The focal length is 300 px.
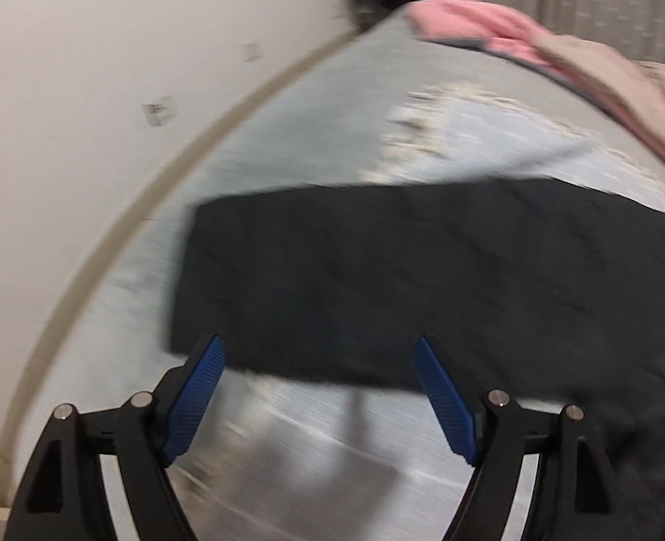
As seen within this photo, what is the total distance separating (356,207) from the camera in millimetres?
224

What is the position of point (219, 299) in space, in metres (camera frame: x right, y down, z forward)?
(-0.082, 0.021, 0.207)

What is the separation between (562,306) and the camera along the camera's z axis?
0.16 m

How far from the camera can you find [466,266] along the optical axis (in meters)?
0.19

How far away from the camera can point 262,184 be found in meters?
0.27

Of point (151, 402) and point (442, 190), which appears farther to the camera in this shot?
point (442, 190)

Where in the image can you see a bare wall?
[64,127]

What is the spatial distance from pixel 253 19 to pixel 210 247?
115.7 cm

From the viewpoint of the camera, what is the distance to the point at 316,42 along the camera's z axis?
1207mm

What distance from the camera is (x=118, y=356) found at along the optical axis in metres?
0.20

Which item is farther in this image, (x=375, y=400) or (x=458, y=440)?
(x=375, y=400)

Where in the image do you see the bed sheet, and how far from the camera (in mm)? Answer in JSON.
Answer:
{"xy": [311, 471], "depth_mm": 146}

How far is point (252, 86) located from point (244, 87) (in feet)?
0.15

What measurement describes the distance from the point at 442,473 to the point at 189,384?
151mm

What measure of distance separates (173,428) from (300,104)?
0.37m

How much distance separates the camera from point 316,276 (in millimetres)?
199

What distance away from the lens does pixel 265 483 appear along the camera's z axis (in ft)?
0.47

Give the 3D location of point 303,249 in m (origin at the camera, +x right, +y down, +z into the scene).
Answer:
(-0.021, -0.015, 0.214)

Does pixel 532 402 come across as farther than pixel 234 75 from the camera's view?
No
